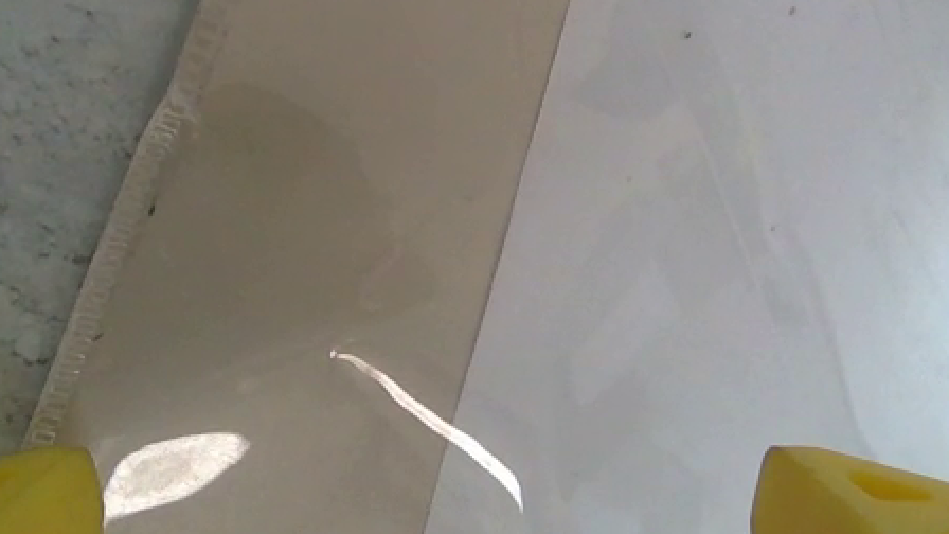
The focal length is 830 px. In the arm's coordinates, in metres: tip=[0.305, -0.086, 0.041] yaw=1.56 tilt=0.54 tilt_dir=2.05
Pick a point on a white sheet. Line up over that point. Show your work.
White sheet: pixel (797, 227)
Going straight down, the gripper lands at: (332, 394)
Offset right in the picture ≈ 0.094 m
Offset up in the picture ≈ 0.013 m
Picture right, in the arm's axes = (cos(yaw), sin(yaw)) = (cos(1.56), sin(1.56)) = (0.011, 1.000)
Picture up, in the arm's axes = (-sin(yaw), cos(yaw)) = (-1.000, 0.011)
Move = offset right × picture right + offset up × picture up = 0.094 × (0.011, 1.000) + 0.013 × (-1.000, 0.011) = (-0.012, 0.094) m
Goal = tip + move = (0.305, -0.086) + (-0.012, 0.094) = (0.293, 0.008) m
Length of the move = √((-0.012)² + 0.094²) = 0.095 m
Lined up to begin with (within 0.02 m)? 0.095 ≥ 0.02, so no
